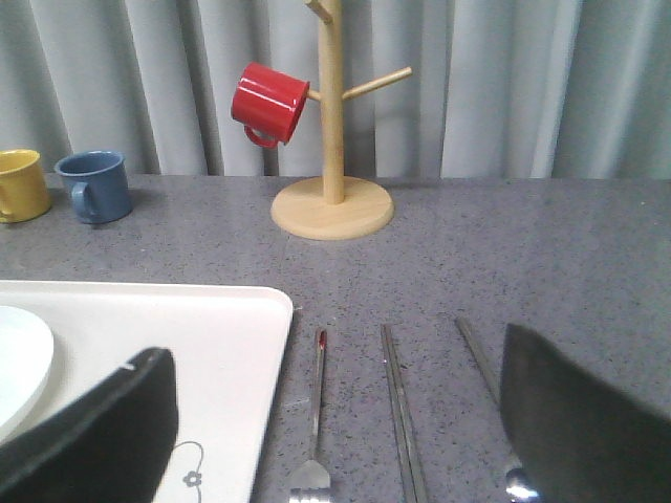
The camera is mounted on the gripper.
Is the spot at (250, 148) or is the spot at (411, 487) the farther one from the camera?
spot at (250, 148)
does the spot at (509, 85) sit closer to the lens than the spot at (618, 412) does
no
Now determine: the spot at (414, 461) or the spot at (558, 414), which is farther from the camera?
spot at (414, 461)
